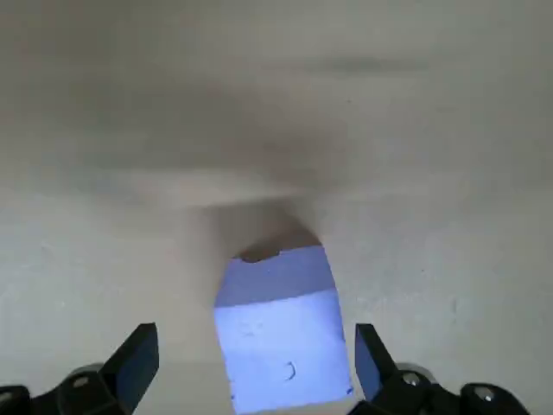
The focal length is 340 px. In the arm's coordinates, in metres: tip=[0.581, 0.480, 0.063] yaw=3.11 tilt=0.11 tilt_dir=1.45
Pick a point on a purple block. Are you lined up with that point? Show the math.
Purple block: at (281, 332)
Spot straight below the gripper: (259, 326)
Error right in the image: about 0.010 m
Error up in the image: about 0.003 m
Image right, in the arm's axes = (cos(yaw), sin(yaw)) = (cos(3.11), sin(3.11)) = (-1.000, 0.032)
Image up, in the arm's axes = (-sin(yaw), cos(yaw)) = (-0.032, -1.000)
Move = error right * image right + error up * image up = 0.010 * (-1.000, 0.032) + 0.003 * (-0.032, -1.000) = (-0.010, -0.003) m
Target = tip + move = (0.581, 0.480) + (-0.010, -0.003) = (0.571, 0.477) m
Length of the move = sqrt((-0.010)^2 + (-0.003)^2) = 0.010 m
Lined up (within 0.02 m)? 0.010 < 0.02, so yes
